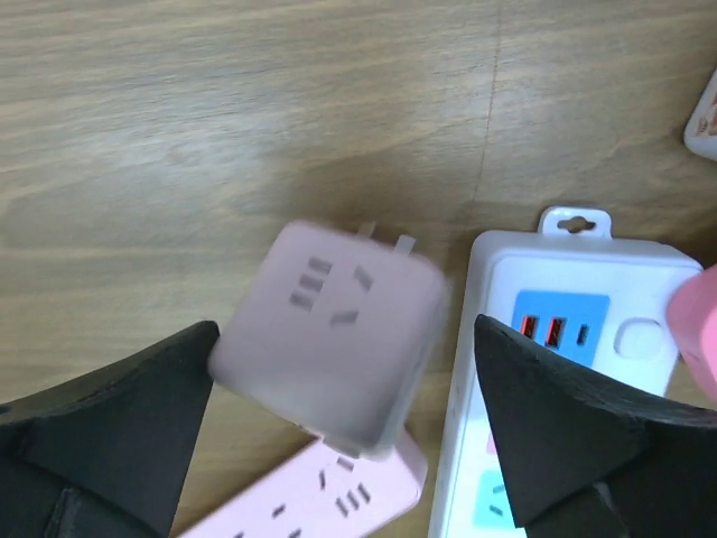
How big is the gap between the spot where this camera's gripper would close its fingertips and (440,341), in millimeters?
68

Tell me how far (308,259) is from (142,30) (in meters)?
0.110

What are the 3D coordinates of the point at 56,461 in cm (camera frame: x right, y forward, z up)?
(-4.9, 7.1, -3.1)

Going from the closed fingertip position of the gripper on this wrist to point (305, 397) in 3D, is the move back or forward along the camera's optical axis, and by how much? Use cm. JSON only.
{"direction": "back", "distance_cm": 2.9}

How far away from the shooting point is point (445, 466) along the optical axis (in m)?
0.203

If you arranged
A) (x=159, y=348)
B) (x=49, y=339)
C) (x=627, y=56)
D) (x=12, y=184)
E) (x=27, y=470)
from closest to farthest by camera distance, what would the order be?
(x=27, y=470) < (x=159, y=348) < (x=627, y=56) < (x=12, y=184) < (x=49, y=339)

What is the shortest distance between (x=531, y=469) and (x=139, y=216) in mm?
172

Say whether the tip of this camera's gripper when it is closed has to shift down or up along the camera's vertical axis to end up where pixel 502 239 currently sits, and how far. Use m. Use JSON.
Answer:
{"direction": "up", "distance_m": 0.032}

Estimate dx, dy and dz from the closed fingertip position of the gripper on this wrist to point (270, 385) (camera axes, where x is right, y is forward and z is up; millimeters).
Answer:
(-20, -26, -12)

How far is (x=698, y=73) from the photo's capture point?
161mm

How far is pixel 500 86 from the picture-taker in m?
0.164

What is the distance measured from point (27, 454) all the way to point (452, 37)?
168 millimetres

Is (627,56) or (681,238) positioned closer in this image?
(627,56)

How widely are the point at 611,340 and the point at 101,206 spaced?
211mm

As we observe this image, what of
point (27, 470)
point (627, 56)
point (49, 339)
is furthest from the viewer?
point (49, 339)

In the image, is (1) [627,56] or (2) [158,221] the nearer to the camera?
(1) [627,56]

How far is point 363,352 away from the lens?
0.398 ft

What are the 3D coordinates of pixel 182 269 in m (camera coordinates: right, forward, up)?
(-0.078, 0.193, 0.001)

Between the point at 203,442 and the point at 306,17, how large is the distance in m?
0.201

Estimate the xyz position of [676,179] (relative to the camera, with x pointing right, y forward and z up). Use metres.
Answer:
(0.125, 0.174, 0.037)

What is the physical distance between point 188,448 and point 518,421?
0.089 m

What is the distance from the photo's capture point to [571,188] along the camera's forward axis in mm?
177

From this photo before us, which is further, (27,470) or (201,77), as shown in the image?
(201,77)

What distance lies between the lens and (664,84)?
0.533 feet

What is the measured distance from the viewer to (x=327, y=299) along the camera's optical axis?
0.128 metres

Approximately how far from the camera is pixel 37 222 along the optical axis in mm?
188

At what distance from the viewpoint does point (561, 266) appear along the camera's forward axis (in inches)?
6.19
